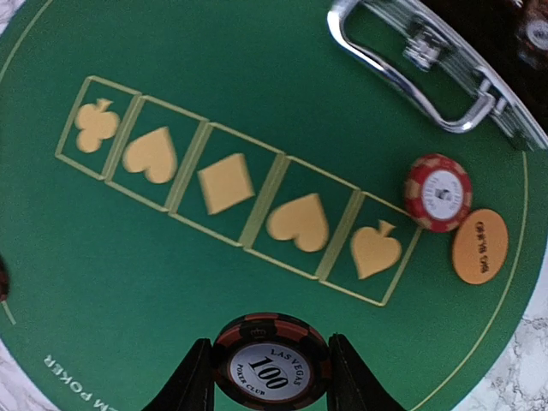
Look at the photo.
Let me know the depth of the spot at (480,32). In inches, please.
The depth is 5.0 inches.

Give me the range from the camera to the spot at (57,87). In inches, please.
I'd say 6.0 inches.

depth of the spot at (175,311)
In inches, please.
The depth is 6.3 inches.

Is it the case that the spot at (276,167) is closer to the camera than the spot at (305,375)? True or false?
false

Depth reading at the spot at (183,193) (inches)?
The depth is 6.1 inches.

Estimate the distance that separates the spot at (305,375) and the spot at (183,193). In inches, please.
Somewhere around 4.4 inches.

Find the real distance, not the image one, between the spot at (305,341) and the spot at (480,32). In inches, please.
It comes to 7.7 inches.

